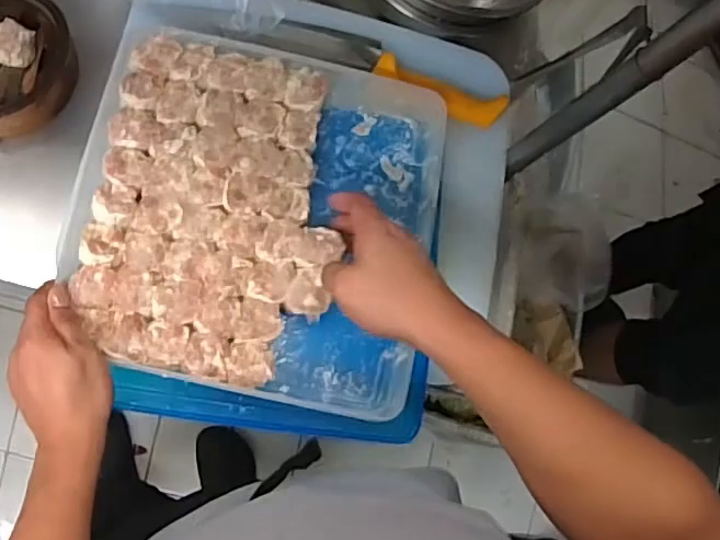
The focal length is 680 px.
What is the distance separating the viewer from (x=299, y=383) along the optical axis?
571 millimetres

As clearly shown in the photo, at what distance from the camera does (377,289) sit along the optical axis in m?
0.463

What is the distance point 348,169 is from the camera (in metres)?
0.615

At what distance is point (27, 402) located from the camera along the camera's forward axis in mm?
451

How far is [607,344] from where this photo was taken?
1.253 m

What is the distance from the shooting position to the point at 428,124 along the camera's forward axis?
0.629 meters

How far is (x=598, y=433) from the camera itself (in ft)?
1.314

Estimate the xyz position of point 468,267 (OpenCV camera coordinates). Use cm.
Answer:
(10.3, -0.2, 63.7)

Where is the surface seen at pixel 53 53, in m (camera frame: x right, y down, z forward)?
(-0.274, -0.205, 0.558)

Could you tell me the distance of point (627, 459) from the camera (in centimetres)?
38.4

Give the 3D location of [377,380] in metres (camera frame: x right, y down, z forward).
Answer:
(0.017, 0.095, 0.585)

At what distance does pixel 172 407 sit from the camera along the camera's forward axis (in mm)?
544
